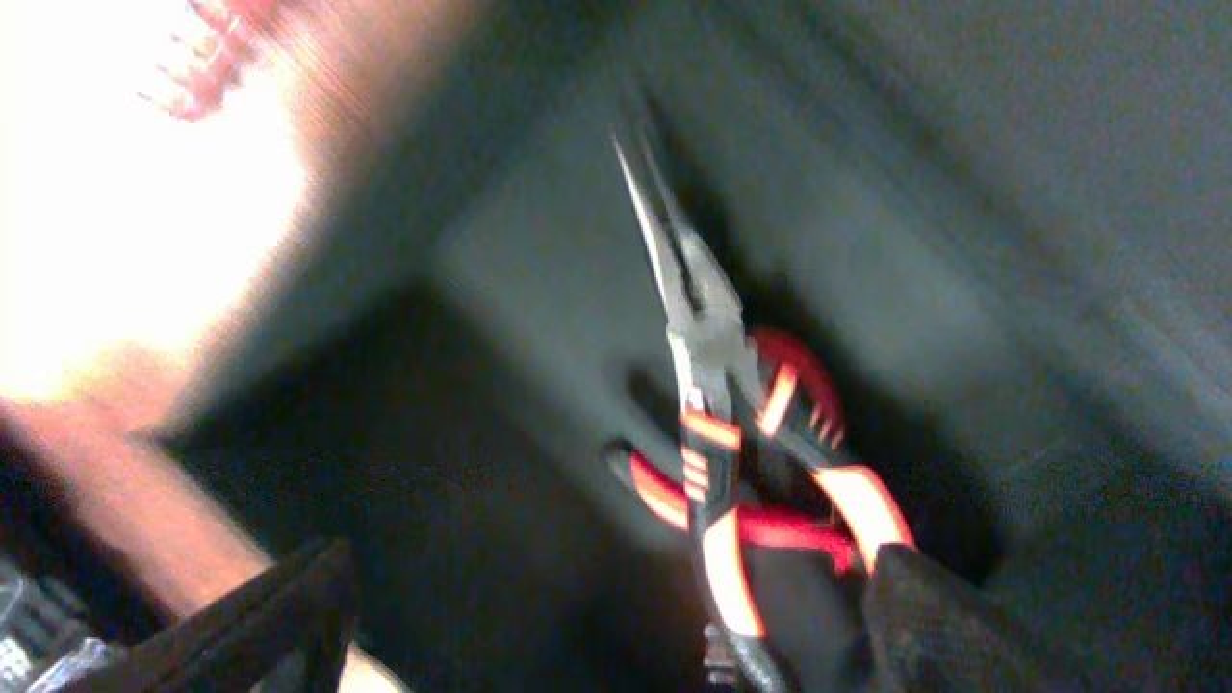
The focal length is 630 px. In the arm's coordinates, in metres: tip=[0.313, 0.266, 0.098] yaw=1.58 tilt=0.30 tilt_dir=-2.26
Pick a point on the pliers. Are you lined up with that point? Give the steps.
Pliers: pixel (738, 405)
Where the gripper would land: (681, 402)
Error right in the picture ≈ 0.015 m
Error up in the picture ≈ 0.000 m
Picture right, in the arm's axes = (cos(yaw), sin(yaw)) = (cos(1.58), sin(1.58)) = (-0.009, 1.000)
Picture up, in the arm's axes = (-sin(yaw), cos(yaw)) = (-1.000, -0.009)
Move = error right × picture right + error up × picture up = 0.015 × (-0.009, 1.000) + 0.000 × (-1.000, -0.009) = (0.000, 0.015) m
Target = tip + move = (0.313, 0.266) + (0.000, 0.015) = (0.313, 0.281) m
Distance to move = √(0.000² + 0.015²) = 0.015 m
Lined up (within 0.02 m)? 0.015 < 0.02, so yes
